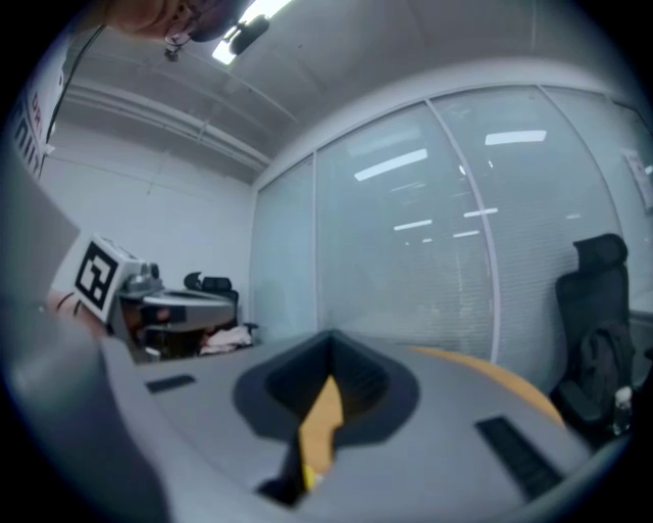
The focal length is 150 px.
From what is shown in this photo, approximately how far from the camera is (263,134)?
1998mm

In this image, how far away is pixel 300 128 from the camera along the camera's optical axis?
1.603 meters

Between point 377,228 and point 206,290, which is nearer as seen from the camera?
point 377,228

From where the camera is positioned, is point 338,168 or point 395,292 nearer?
point 395,292

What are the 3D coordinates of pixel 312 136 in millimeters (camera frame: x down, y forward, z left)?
(-1313, 1426, 184)

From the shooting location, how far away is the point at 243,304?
70.06 inches

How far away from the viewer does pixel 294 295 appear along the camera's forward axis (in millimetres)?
1276

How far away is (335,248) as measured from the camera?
1.083 metres

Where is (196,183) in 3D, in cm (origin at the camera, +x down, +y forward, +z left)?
(-91.6, 146.0, 167.1)

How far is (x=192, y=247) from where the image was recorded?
1404 millimetres

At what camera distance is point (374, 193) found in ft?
3.114

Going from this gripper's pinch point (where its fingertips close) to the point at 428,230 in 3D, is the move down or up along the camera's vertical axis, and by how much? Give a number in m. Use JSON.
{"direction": "up", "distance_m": 0.193}

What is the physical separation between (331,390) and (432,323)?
59.3cm

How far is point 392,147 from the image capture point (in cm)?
90.2

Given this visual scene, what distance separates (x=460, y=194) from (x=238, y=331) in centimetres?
218.4

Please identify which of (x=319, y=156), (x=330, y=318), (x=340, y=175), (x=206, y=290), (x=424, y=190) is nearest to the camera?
(x=424, y=190)

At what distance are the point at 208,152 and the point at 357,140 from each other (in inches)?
80.02

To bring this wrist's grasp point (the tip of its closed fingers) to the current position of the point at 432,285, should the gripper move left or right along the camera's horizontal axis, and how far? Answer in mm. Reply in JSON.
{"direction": "right", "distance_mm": 530}

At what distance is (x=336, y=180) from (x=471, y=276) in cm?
111.4

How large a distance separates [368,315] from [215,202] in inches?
84.63

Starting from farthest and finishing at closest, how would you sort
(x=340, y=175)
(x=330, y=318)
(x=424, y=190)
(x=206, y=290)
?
(x=206, y=290)
(x=340, y=175)
(x=330, y=318)
(x=424, y=190)

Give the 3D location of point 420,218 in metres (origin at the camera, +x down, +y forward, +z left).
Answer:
(-0.212, 0.765, -0.505)

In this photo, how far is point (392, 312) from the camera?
0.796m

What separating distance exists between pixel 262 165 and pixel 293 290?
5.928 ft

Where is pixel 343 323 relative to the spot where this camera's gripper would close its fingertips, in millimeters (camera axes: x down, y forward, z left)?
(391, 861, -98)

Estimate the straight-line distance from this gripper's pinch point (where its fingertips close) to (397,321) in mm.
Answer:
824

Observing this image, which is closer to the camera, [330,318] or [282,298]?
[330,318]
